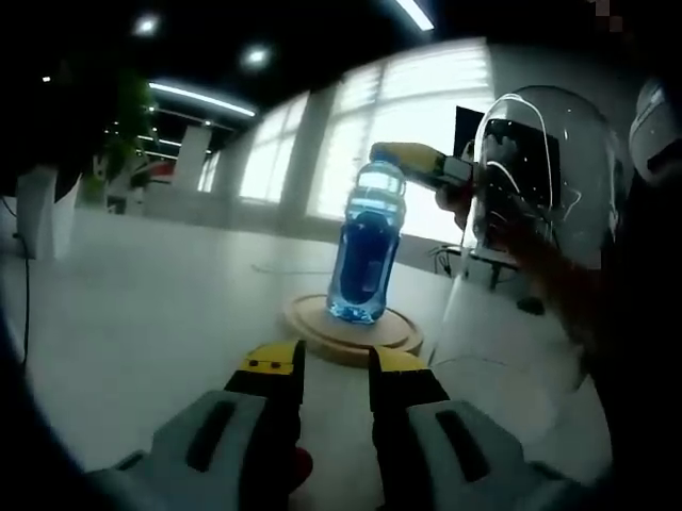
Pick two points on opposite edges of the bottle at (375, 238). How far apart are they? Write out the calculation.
Physical size ≈ 6.4 cm
Edges: (341, 231), (398, 243)
Size in the image = √((398 - 341)² + (243 - 231)²) = 58 px
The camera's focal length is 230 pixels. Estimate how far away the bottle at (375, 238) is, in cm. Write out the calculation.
Depth = focal length · physical size / size in the image = 230 · 6.4 / 58 = 25.4 cm
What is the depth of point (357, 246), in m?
0.237
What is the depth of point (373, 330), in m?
0.235
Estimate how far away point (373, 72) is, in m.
1.926
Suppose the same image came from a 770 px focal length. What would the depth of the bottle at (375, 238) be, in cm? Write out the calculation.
Depth = focal length · physical size / size in the image = 770 · 6.4 / 58 = 85.0 cm
